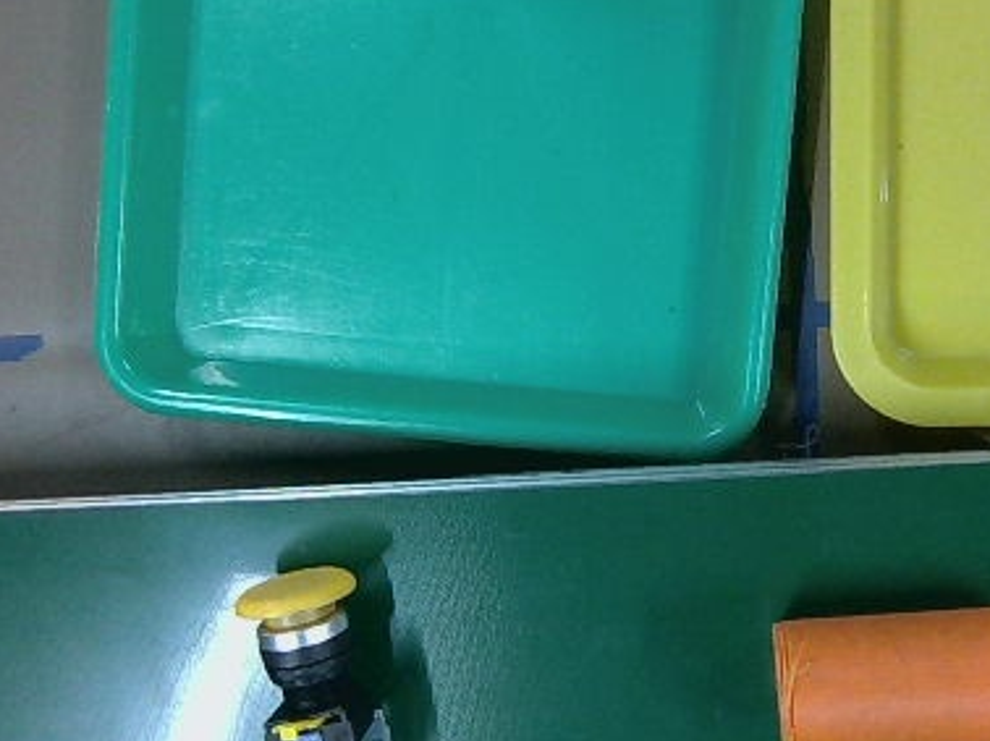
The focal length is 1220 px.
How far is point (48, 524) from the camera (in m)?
0.41
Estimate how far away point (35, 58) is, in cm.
47.3
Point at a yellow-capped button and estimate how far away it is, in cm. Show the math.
Pixel: (305, 593)
Endpoints: (235, 599), (353, 590)
Apparent span = √((353 - 235)² + (599 - 590)²) = 118 px
True span ≈ 3.9 cm
Depth = focal length × true span / apparent span = 1220 × 3.9 / 118 = 40.3 cm
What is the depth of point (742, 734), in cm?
41.2
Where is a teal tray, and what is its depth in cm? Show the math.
Pixel: (454, 30)
Endpoints: (111, 69), (790, 111)
Apparent span = √((790 - 111)² + (111 - 69)²) = 680 px
True span ≈ 25.0 cm
Depth = focal length × true span / apparent span = 1220 × 25.0 / 680 = 44.9 cm
